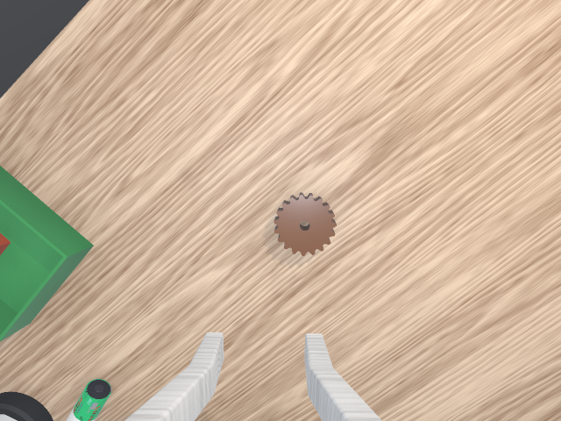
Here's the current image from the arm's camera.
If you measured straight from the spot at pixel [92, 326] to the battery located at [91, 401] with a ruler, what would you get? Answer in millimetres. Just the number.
72
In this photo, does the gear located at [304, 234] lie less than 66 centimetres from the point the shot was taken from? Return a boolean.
true
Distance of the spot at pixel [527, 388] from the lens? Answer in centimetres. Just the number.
32.7
